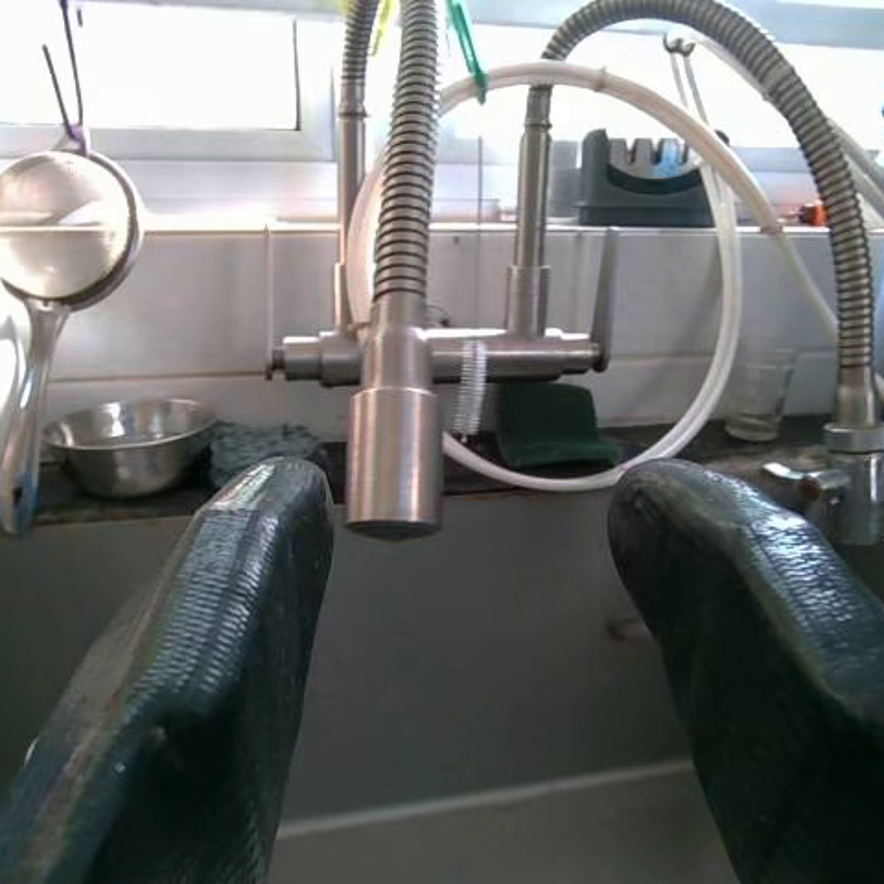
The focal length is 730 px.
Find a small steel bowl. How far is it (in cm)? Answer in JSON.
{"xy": [124, 450], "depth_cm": 36.6}
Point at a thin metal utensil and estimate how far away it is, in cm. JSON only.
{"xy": [63, 229], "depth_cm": 36.8}
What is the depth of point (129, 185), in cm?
37.0
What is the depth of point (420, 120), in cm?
20.2
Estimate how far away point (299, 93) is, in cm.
47.6
